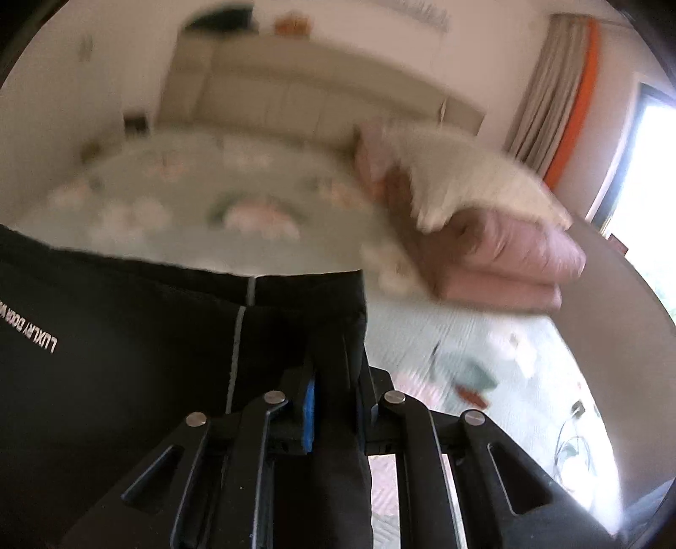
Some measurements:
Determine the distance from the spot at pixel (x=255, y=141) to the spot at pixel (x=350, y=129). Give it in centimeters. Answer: about 50.7 centimeters
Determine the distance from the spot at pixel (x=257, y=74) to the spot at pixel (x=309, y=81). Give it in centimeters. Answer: about 28.7 centimeters
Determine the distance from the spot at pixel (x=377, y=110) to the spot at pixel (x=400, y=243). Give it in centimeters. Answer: about 95.6 centimeters
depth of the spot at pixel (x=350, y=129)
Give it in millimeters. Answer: about 1233 millimeters
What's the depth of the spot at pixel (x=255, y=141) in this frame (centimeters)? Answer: about 113.3 centimeters
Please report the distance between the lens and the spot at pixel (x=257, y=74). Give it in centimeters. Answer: about 100.3 centimeters
